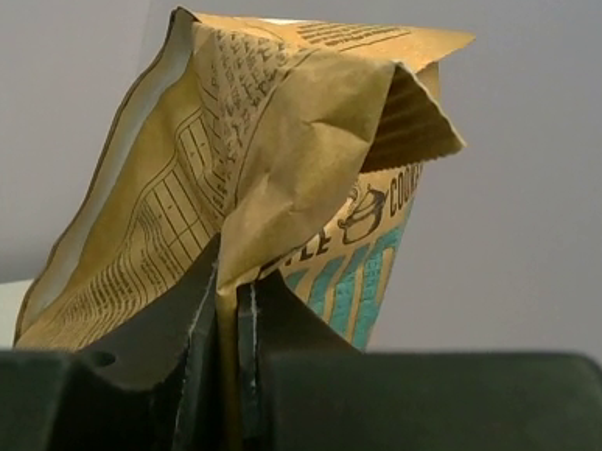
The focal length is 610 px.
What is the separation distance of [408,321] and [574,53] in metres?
0.246

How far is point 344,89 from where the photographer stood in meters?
0.097

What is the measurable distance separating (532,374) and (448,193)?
1.495ft

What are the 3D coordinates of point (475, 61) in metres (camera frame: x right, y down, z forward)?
(0.127, -0.120, 0.446)

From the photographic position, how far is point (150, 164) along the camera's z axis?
7.45 inches

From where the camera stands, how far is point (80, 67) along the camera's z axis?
790mm

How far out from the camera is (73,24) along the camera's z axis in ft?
2.460

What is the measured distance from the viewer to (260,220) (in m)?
0.102

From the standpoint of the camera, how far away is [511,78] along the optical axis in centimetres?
42.6

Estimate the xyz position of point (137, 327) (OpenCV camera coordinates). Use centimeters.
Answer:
(-2.4, 1.5, 8.8)

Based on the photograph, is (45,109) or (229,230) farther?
(45,109)

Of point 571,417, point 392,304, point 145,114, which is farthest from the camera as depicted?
point 392,304

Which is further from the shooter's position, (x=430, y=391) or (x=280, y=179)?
(x=280, y=179)

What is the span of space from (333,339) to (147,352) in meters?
0.026

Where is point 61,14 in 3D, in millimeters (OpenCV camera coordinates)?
(-302, -266, 734)

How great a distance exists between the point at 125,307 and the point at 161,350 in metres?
0.107

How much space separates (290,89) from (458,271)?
397 mm

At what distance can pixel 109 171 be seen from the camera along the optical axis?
0.204 m

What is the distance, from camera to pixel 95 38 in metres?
0.777

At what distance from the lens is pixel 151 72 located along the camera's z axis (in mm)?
193

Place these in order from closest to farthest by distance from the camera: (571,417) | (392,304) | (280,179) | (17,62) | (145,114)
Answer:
(571,417) → (280,179) → (145,114) → (392,304) → (17,62)

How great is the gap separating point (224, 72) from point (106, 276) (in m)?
0.093

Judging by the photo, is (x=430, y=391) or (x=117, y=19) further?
(x=117, y=19)
